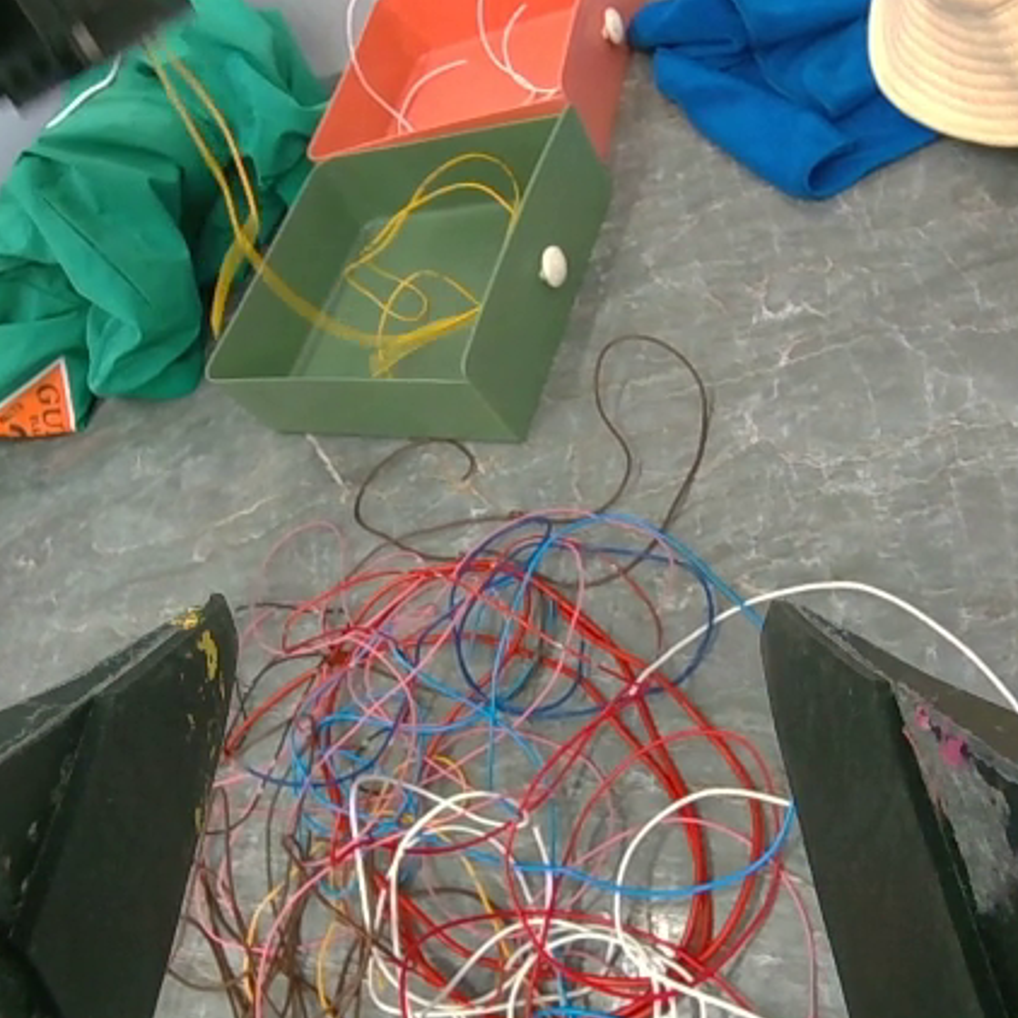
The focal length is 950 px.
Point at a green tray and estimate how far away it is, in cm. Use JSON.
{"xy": [425, 404], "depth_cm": 49.0}
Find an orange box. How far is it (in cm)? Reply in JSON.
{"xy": [548, 1], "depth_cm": 67.9}
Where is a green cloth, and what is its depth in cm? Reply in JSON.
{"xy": [92, 271], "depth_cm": 60.2}
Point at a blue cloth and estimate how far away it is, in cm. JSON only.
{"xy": [758, 49], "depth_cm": 53.8}
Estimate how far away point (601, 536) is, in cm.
44.6
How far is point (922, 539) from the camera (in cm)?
37.6
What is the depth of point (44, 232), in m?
0.60
